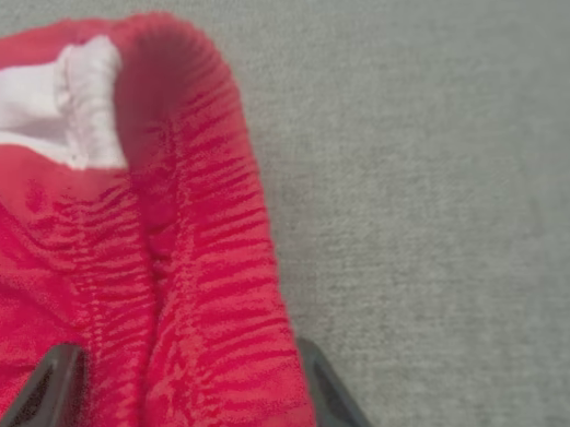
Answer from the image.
Question: What's the distance between the spot at pixel column 342, row 170 and the spot at pixel column 340, row 324 in centimeters? A rough figure will do.
Answer: 4 cm

Question: For my depth test, please say which of the spot at pixel column 475, row 372 and the spot at pixel column 342, row 170 is the farther object.
Answer: The spot at pixel column 342, row 170

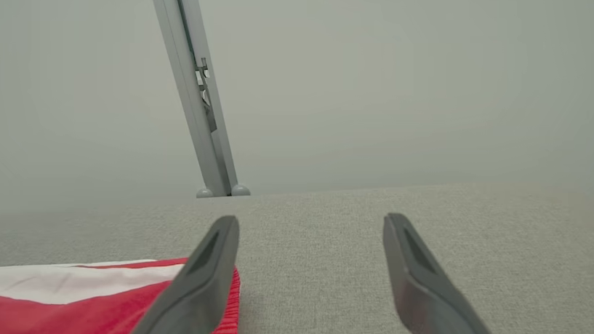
Question: What's the distance between the spot at pixel column 371, row 107 and the spot at pixel column 350, row 18 in centimeters? A rough figure will do.
Answer: 16 cm

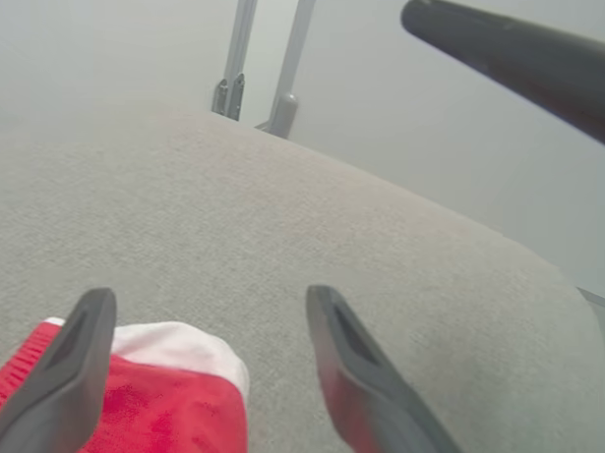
Question: What's the distance between the spot at pixel column 487, row 190 and the spot at pixel column 589, row 426 in centimeters? A rough figure will do.
Answer: 70 cm

